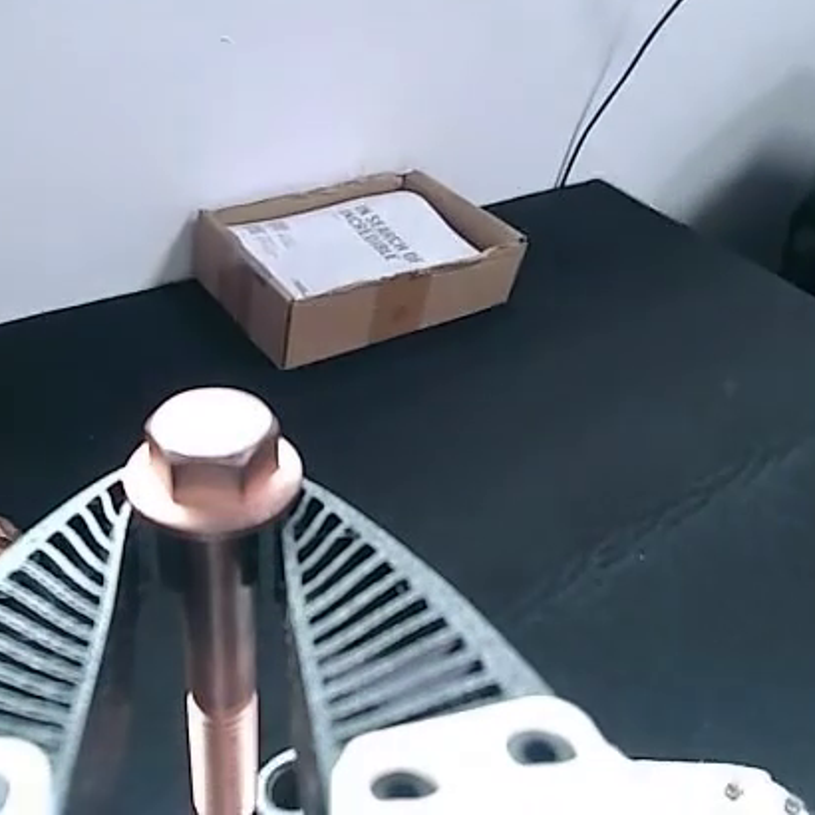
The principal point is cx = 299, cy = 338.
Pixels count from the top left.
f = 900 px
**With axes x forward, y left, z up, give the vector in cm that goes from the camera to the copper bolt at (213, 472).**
(10.2, 1.0, -1.5)

